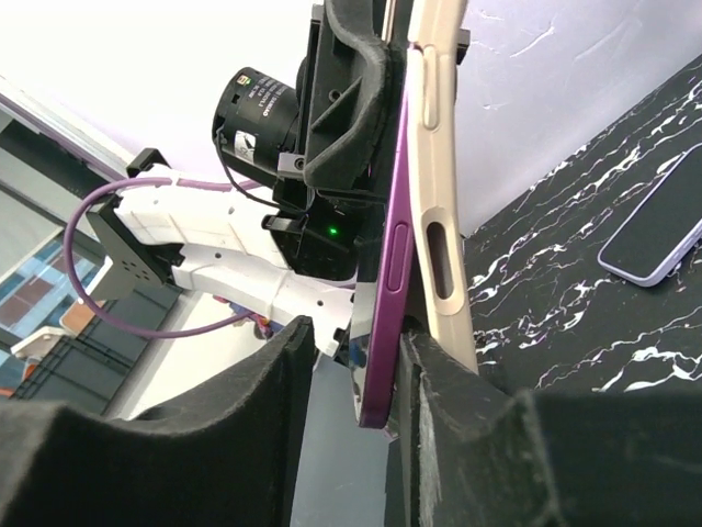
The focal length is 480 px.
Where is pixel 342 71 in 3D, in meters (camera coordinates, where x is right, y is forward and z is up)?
(-0.003, 0.210, 0.084)

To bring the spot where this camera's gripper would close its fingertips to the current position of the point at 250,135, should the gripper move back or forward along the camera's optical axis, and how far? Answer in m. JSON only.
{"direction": "forward", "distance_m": 0.143}

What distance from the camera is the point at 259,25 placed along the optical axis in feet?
2.071

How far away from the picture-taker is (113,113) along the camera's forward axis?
748 millimetres

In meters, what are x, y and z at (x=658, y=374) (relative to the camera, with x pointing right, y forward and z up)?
(0.237, 0.350, -0.086)

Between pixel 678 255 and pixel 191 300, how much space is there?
262.8 cm

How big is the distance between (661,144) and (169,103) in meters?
0.657

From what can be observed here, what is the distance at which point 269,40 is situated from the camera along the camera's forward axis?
0.641 metres

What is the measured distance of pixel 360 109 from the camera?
0.161m

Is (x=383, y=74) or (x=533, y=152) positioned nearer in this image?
(x=383, y=74)

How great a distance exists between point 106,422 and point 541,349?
48.2 cm

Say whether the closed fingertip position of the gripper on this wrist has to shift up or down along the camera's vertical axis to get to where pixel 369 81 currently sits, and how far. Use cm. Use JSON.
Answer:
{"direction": "up", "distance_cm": 7.5}

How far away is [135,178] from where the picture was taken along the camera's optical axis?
1.484ft

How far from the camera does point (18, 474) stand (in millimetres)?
32

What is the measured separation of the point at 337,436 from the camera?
0.698m

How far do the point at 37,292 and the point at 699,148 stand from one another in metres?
3.073

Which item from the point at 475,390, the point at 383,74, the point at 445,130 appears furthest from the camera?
the point at 383,74

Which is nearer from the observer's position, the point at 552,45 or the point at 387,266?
the point at 387,266

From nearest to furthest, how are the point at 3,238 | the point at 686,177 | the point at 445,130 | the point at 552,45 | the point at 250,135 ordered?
1. the point at 445,130
2. the point at 250,135
3. the point at 686,177
4. the point at 552,45
5. the point at 3,238

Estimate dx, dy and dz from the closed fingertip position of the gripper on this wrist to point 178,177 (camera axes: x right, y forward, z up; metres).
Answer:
(-0.157, 0.292, 0.097)

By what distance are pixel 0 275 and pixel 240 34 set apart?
2.697m

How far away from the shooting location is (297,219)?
351mm

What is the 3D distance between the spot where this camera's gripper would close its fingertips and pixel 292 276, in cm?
36.7

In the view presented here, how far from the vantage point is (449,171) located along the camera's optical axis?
11.5cm

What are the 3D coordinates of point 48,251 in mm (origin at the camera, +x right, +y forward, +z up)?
(-1762, 2857, 67)

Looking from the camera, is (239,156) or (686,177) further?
(686,177)

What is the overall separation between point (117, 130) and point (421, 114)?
77.7cm
